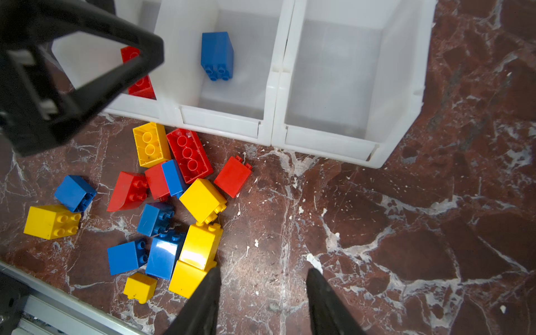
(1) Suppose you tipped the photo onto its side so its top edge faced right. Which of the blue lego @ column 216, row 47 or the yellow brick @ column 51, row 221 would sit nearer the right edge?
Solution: the blue lego
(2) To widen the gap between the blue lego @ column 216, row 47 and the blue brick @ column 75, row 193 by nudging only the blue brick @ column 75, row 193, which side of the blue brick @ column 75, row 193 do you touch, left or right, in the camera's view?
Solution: right
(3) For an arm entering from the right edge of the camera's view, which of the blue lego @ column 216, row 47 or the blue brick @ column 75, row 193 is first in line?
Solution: the blue lego
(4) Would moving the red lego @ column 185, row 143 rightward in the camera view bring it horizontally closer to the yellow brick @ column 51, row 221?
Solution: no
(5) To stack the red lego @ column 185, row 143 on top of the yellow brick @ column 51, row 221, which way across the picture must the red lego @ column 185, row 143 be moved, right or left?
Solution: left
